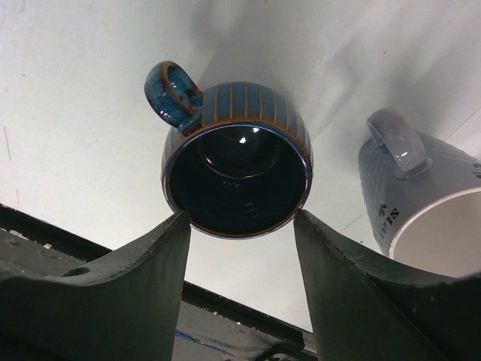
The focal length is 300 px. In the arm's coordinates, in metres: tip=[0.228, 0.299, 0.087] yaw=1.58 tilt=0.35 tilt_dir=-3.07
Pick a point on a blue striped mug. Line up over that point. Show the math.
Blue striped mug: pixel (236, 162)
Where the gripper would land: (241, 154)
Offset right in the image ≈ -0.004 m
Offset up in the image ≈ -0.005 m
Image right, in the arm's axes = (cos(yaw), sin(yaw)) = (cos(1.58), sin(1.58)) = (-0.009, 1.000)
Image up, in the arm's axes = (-sin(yaw), cos(yaw)) = (-1.000, -0.009)
Move = offset right * image right + offset up * image up = -0.004 * (-0.009, 1.000) + (-0.005) * (-1.000, -0.009) = (0.005, -0.004) m
Goal = tip + move = (0.228, 0.299) + (0.005, -0.004) = (0.233, 0.295) m
Distance to move = sqrt(0.005^2 + (-0.004)^2) = 0.006 m
Lined up to begin with (within 0.02 m)? 0.006 < 0.02, so yes
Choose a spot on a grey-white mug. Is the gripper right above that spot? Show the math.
Grey-white mug: pixel (422, 203)
Where the gripper would land: (241, 154)
Offset right in the image ≈ 0.082 m
Offset up in the image ≈ 0.014 m, ignoring height (the point only appears below the landing spot because of the viewpoint)
Image right, in the arm's axes = (cos(yaw), sin(yaw)) = (cos(1.58), sin(1.58)) = (-0.009, 1.000)
Image up, in the arm's axes = (-sin(yaw), cos(yaw)) = (-1.000, -0.009)
Move = offset right * image right + offset up * image up = 0.082 * (-0.009, 1.000) + 0.014 * (-1.000, -0.009) = (-0.015, 0.082) m
Goal = tip + move = (0.228, 0.299) + (-0.015, 0.082) = (0.213, 0.381) m
Distance to move = sqrt((-0.015)^2 + 0.082^2) = 0.083 m
Lined up (within 0.02 m)? 0.083 >= 0.02, so no
